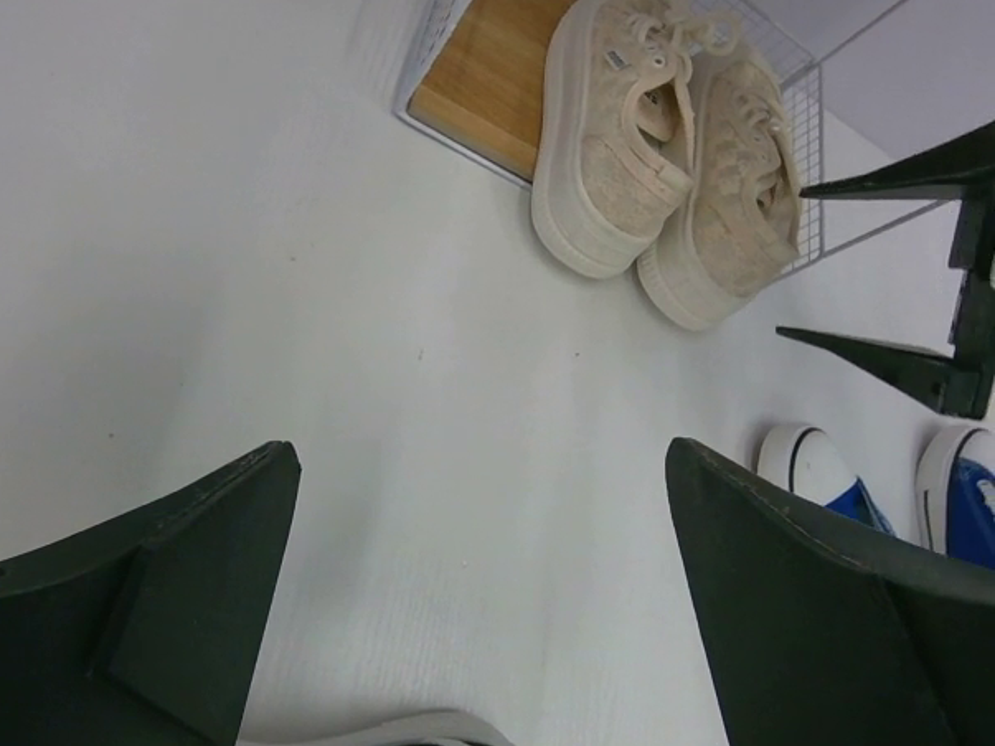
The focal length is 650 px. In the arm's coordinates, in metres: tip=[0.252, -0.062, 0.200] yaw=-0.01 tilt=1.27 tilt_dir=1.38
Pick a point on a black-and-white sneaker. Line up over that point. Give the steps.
Black-and-white sneaker: at (443, 740)
Spot straight below the gripper: (286, 534)
Error right in the picture: about 0.065 m
Error up in the picture: about -0.085 m
Picture right, in the arm's axes = (cos(yaw), sin(yaw)) = (cos(-0.01), sin(-0.01)) = (1.000, -0.010)
Picture up, in the arm's axes = (-sin(yaw), cos(yaw)) = (0.010, 1.000)
Move = error right * picture right + error up * picture up = 0.065 * (1.000, -0.010) + (-0.085) * (0.010, 1.000) = (0.064, -0.086) m
New position = tip + move = (0.252, -0.062) + (0.064, -0.086) = (0.316, -0.148) m
Distance to move = sqrt(0.064^2 + (-0.086)^2) = 0.107 m
Lined up to begin with (within 0.02 m)? 0.107 >= 0.02, so no
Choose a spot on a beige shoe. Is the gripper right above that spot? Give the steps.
Beige shoe: at (728, 241)
Spot straight below the gripper: (286, 534)
Error right in the picture: about 0.234 m
Error up in the picture: about 0.181 m
Picture right, in the arm's axes = (cos(yaw), sin(yaw)) = (cos(-0.01), sin(-0.01)) = (1.000, -0.010)
Picture up, in the arm's axes = (-sin(yaw), cos(yaw)) = (0.010, 1.000)
Move = error right * picture right + error up * picture up = 0.234 * (1.000, -0.010) + 0.181 * (0.010, 1.000) = (0.236, 0.179) m
New position = tip + move = (0.252, -0.062) + (0.236, 0.179) = (0.488, 0.117) m
Distance to move = sqrt(0.236^2 + 0.179^2) = 0.296 m
Lined up (within 0.02 m)? 0.296 >= 0.02, so no
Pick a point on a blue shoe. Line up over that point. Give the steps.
Blue shoe: at (802, 462)
Spot straight below the gripper: (286, 534)
Error right in the picture: about 0.329 m
Error up in the picture: about 0.059 m
Picture right, in the arm's axes = (cos(yaw), sin(yaw)) = (cos(-0.01), sin(-0.01)) = (1.000, -0.010)
Picture up, in the arm's axes = (-sin(yaw), cos(yaw)) = (0.010, 1.000)
Move = error right * picture right + error up * picture up = 0.329 * (1.000, -0.010) + 0.059 * (0.010, 1.000) = (0.330, 0.056) m
New position = tip + move = (0.252, -0.062) + (0.330, 0.056) = (0.582, -0.006) m
Distance to move = sqrt(0.330^2 + 0.056^2) = 0.335 m
Lined up to begin with (within 0.02 m)? 0.335 >= 0.02, so no
